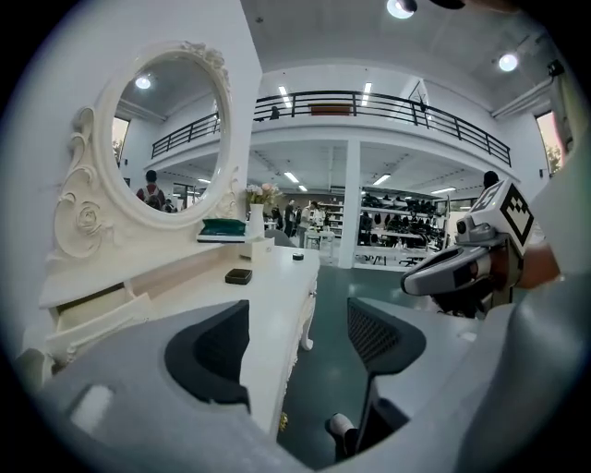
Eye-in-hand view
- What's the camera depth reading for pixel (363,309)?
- 0.2 feet
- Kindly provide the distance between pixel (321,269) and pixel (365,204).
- 4.8 feet
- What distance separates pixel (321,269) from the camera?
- 8.4 feet
